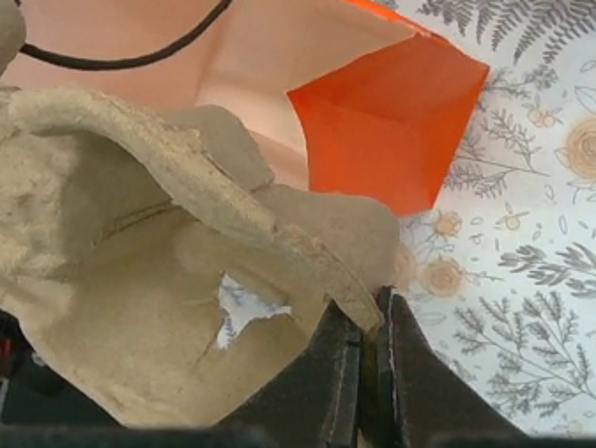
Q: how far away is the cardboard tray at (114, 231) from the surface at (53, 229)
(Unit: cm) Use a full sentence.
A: Taking depth into account, the surface at (53, 229) and the cardboard tray at (114, 231) are 1.7 centimeters apart.
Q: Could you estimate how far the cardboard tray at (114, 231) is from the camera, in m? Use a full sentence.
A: Seen from the camera, the cardboard tray at (114, 231) lies at a depth of 0.179 meters.
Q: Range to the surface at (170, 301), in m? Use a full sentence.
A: The distance between the lens and the surface at (170, 301) is 0.194 meters.
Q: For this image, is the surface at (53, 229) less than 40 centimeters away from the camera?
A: Yes.
